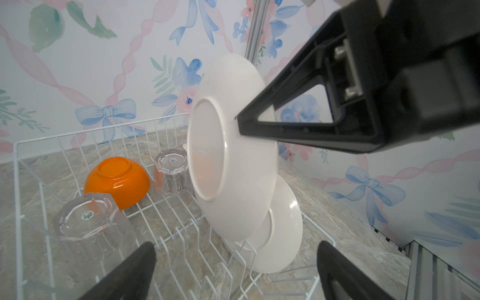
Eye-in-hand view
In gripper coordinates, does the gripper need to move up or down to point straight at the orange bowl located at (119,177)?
Down.
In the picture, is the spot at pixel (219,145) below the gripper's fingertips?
No.
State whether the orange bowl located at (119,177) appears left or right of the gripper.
Left.
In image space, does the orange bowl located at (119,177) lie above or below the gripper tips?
Above.
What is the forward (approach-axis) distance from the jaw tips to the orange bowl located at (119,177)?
Approx. 20.8 cm.
